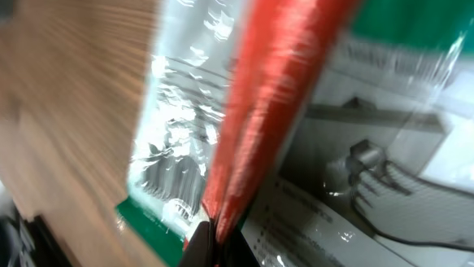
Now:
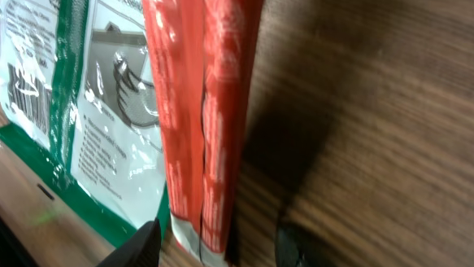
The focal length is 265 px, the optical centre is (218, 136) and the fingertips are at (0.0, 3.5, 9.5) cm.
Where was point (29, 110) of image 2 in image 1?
[168, 189]
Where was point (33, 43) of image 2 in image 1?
[194, 116]
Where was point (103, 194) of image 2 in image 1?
out of view
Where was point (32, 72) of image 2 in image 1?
[183, 147]
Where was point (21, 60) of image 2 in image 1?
[169, 134]
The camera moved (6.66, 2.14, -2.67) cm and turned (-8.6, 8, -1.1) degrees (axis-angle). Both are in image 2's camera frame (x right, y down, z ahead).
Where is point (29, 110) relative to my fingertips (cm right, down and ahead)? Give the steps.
Same point in image 1: (168, 189)
Lens distortion: small
With the camera's turn undone = (168, 189) rotated by (8.6, -8, 1.1) degrees = (129, 148)
Shift in x = 129 − 29 = 100 px
Pixels from centre = 129 − 218 = -89 px
Depth = (focal length × move right − pixels from centre × move ahead) / shift = (265 × 6.66 − (-89) × (-2.67)) / 100 = (1764.9 − 237.63) / 100 = 1527.27 / 100 = 15.3 cm
Right of the camera ≈ -11.1 cm
Down from the camera ≈ -1.5 cm
From the fingertips = (right, down, depth) − fingertips = (-11.1, -1.5, 15.3) − (0.0, 3.5, 9.5) = (-11.1, -5.0, 5.8) cm
Between the fingers? no
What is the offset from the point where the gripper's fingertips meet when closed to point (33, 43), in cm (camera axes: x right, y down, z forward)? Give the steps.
Same point in image 1: (194, 116)
Lens distortion: small
With the camera's turn undone = (194, 116) rotated by (8.6, -8, 1.1) degrees = (156, 73)
Shift in x = 156 − 33 = 123 px
Pixels from centre = 156 − 218 = -62 px
Depth = (focal length × move right − pixels from centre × move ahead) / shift = (265 × 6.66 − (-62) × (-2.67)) / 123 = (1764.9 − 165.54) / 123 = 1599.36 / 123 = 13.0 cm
Right of the camera = (x − centre x) × depth / focal length = (33 − 218) × 13.0 / 265 = -9.1 cm
Down from the camera = (y − centre y) × depth / focal length = (43 − 136) × 13.0 / 265 = -4.6 cm
From the fingertips = (right, down, depth) − fingertips = (-9.1, -4.6, 13.0) − (0.0, 3.5, 9.5) = (-9.1, -8.1, 3.5) cm
Between the fingers? no
